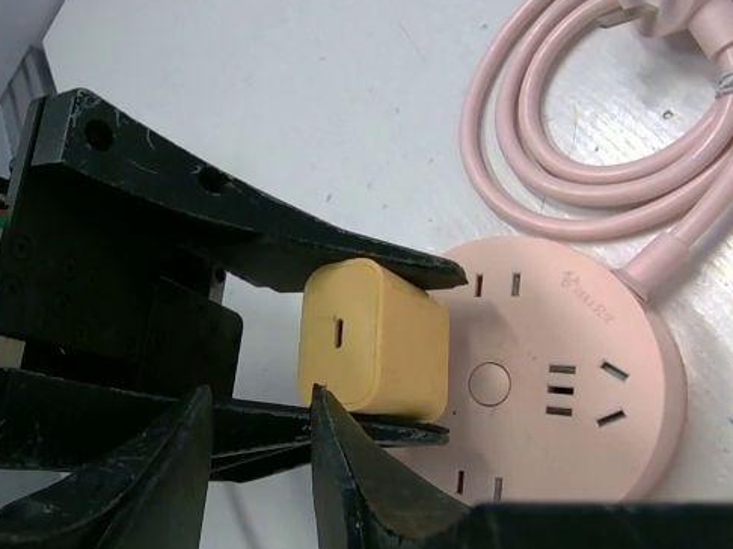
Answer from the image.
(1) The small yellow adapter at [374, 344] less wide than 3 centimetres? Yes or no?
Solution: no
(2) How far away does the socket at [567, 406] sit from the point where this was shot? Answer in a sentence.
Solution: From where the picture was taken, the socket at [567, 406] is about 17.5 centimetres away.
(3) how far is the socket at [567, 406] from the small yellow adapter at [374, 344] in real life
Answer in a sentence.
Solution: Measured in 3D, the distance from the small yellow adapter at [374, 344] to the socket at [567, 406] is 6.6 centimetres.
